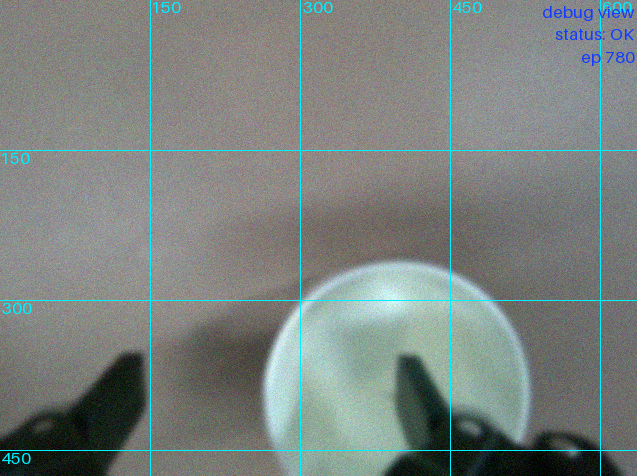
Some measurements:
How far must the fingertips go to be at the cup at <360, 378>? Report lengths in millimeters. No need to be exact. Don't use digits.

Fifty-five millimetres.

